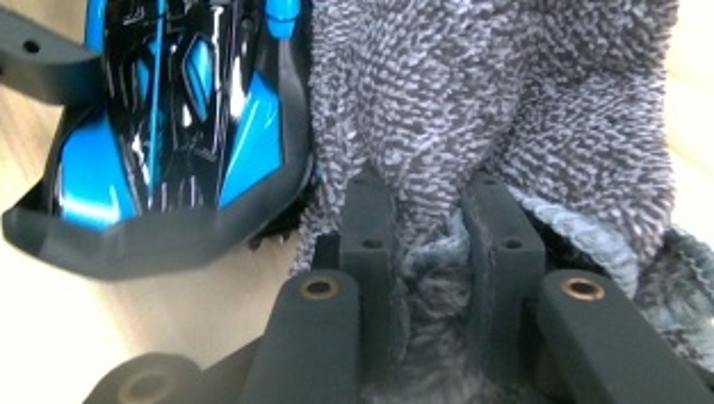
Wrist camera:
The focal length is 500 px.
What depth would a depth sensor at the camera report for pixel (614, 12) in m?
0.077

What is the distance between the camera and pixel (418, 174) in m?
0.078

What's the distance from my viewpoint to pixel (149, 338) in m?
0.128

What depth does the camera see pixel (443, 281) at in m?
0.078

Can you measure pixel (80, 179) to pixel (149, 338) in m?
0.043

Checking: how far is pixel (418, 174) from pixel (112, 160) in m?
0.076

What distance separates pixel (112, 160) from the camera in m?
0.116

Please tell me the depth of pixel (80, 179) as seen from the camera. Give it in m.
0.114

